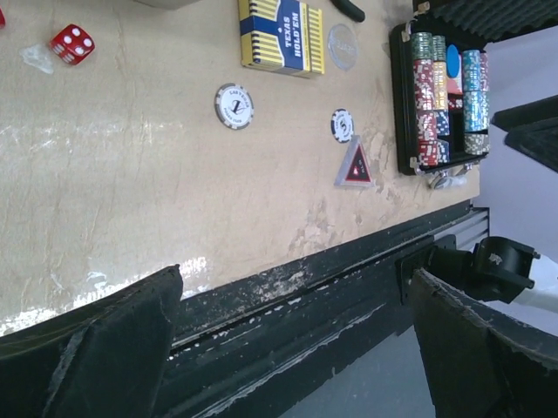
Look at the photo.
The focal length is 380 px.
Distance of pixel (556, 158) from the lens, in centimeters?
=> Around 25.9 centimeters
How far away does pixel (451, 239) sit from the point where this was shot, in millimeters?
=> Around 655 millimeters
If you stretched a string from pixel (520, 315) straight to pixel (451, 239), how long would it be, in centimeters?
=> Around 29.5 centimeters
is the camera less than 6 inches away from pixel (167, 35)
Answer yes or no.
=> No
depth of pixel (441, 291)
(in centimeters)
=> Around 10.8 centimeters
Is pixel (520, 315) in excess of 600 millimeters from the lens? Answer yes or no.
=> Yes
